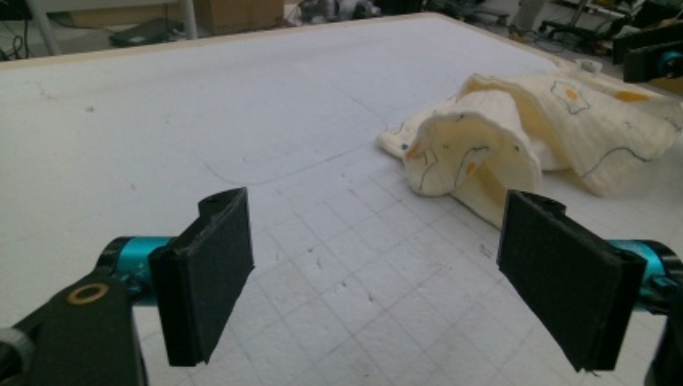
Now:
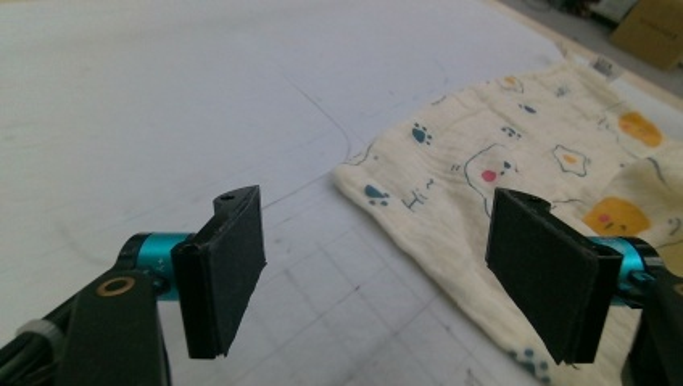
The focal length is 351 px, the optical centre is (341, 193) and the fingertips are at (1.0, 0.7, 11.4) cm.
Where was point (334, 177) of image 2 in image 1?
[379, 141]
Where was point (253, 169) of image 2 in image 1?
[322, 138]
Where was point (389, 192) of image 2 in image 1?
[418, 148]
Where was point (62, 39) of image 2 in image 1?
[183, 70]
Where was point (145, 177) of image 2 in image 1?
[252, 142]
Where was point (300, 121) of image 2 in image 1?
[350, 111]
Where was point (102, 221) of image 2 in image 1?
[230, 163]
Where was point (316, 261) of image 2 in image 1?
[370, 186]
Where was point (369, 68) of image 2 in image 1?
[396, 79]
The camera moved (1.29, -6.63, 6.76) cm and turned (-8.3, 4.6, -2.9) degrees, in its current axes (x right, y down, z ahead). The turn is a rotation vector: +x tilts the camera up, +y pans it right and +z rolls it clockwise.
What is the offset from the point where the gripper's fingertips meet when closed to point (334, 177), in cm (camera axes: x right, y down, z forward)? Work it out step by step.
In image 1: (379, 141)
Lens distortion: small
Without the rotation = (379, 141) rotated by (8.3, -4.6, 2.9) degrees = (355, 89)
Shift in y = 89 - 177 = -88 px
Pixels from centre = 89 - 193 = -104 px
Depth = (focal length * move down - pixels from centre * move ahead) / shift = (351 * (-6.63) - (-104) * 6.76) / (-88) = (-2327.13 - (-703.04)) / (-88) = -1624.09 / (-88) = 18.5 cm
Right of the camera = (x - centre x) * depth / focal length = (334 - 341) * 18.5 / 351 = -0.4 cm
Down from the camera = (y - centre y) * depth / focal length = (177 - 193) * 18.5 / 351 = -0.8 cm
From the fingertips = (right, down, depth) - fingertips = (-0.4, -0.8, 18.5) - (1.0, 0.7, 11.4) = (-1.4, -1.5, 7.1) cm
Would the fingertips close on that exact spot? no
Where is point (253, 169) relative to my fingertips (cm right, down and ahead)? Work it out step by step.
In image 1: (322, 138)
Lens distortion: small
Without the rotation = (322, 138) rotated by (8.3, -4.6, 2.9) degrees = (297, 82)
Shift in y = 82 - 169 = -87 px
Pixels from centre = 82 - 193 = -111 px
Depth = (focal length * move down - pixels from centre * move ahead) / shift = (351 * (-6.63) - (-111) * 6.76) / (-87) = (-2327.13 - (-750.36)) / (-87) = -1576.77 / (-87) = 18.1 cm
Right of the camera = (x - centre x) * depth / focal length = (253 - 341) * 18.1 / 351 = -4.5 cm
Down from the camera = (y - centre y) * depth / focal length = (169 - 193) * 18.1 / 351 = -1.2 cm
From the fingertips = (right, down, depth) - fingertips = (-4.5, -1.2, 18.1) - (1.0, 0.7, 11.4) = (-5.5, -1.9, 6.7) cm
Would the fingertips close on that exact spot? no
